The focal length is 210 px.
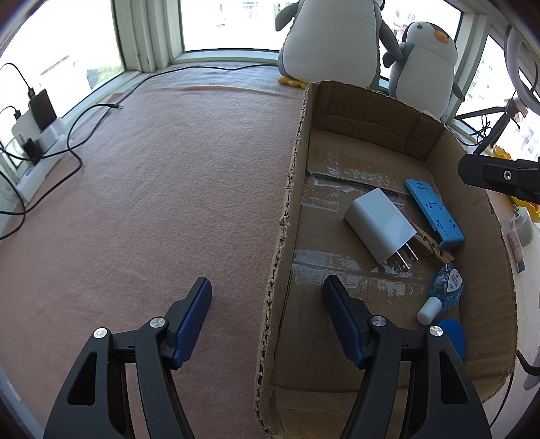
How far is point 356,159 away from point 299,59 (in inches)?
8.41

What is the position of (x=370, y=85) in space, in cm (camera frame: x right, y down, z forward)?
(17.0, -22.8, 27.5)

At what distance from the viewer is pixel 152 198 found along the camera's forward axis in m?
0.160

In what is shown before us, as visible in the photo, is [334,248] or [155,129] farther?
[155,129]

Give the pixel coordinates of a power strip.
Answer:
[39, 170]

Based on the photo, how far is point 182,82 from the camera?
309 millimetres

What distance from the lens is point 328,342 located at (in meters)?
0.106

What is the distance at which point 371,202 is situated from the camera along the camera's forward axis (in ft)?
0.446

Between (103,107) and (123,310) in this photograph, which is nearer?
(123,310)

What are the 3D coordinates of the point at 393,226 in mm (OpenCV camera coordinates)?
(84, 4, 126)

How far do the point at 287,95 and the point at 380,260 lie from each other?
0.849ft

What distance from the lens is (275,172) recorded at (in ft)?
0.593

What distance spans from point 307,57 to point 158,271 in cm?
34.6

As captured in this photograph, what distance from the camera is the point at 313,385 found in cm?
9.1

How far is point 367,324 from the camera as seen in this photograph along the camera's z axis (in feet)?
0.236

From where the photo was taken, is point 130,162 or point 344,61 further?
point 344,61

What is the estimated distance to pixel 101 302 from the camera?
109 mm

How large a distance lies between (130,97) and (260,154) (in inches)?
12.67
